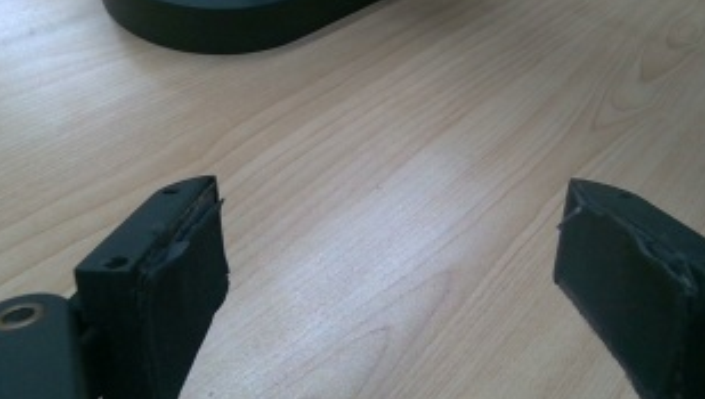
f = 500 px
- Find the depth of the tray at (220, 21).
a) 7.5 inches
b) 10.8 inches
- b
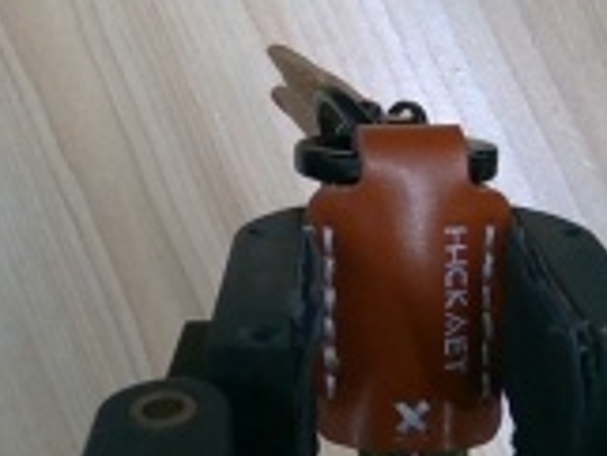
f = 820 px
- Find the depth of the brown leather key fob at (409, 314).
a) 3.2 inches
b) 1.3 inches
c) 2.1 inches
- a
